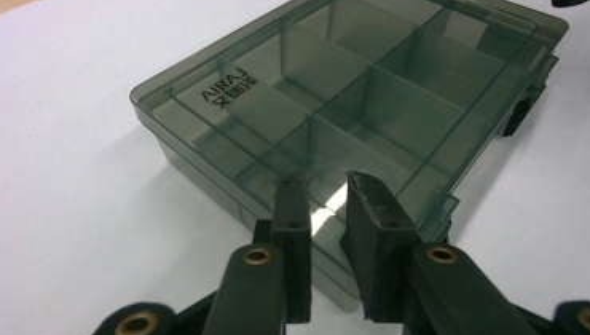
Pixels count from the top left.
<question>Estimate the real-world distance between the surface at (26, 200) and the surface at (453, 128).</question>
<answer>212 millimeters</answer>
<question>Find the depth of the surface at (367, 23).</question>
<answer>218 millimeters</answer>
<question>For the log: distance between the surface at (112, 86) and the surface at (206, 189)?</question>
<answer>112 millimeters</answer>
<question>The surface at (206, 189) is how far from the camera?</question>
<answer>169 millimeters</answer>
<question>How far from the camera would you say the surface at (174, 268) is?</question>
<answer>152 millimeters</answer>
